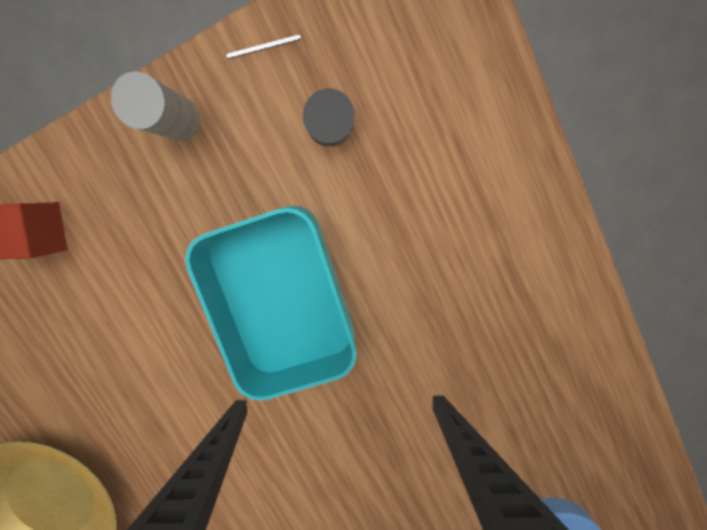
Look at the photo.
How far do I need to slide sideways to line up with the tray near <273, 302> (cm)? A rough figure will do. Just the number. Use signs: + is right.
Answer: -5
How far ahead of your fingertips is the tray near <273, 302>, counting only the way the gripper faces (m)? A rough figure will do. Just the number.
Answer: 0.19
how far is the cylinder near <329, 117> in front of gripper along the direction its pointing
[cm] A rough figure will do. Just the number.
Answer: 17
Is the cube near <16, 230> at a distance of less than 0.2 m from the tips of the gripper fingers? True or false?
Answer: False
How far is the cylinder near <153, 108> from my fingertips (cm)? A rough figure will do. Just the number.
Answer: 22
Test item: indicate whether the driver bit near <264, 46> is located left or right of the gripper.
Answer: left
